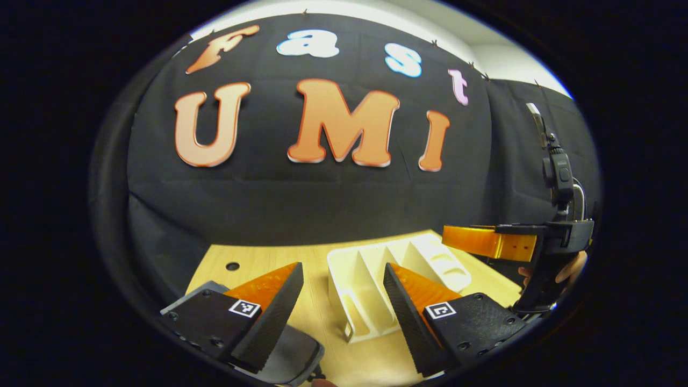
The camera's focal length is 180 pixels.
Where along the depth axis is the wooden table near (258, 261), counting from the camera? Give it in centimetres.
54.6 centimetres.
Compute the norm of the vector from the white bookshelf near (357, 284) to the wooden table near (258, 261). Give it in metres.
0.374 metres.
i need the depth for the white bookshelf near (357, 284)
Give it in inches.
16.7 inches.
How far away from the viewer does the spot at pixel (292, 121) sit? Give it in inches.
18.2 inches.
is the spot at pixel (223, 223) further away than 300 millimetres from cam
Yes.
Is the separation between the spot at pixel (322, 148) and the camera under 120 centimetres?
Yes.
